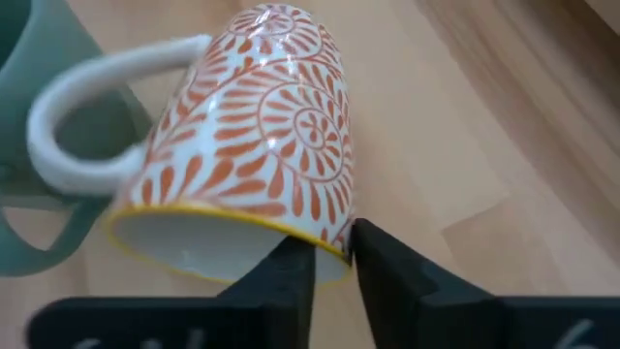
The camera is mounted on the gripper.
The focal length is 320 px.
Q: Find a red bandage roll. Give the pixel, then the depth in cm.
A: Can't see any red bandage roll
Q: how far away is point x=37, y=72 from the camera in this shot
A: 9.1 cm
Q: From this vantage point, how far off is the orange-patterned mug near x=262, y=136?
A: 8.7 cm
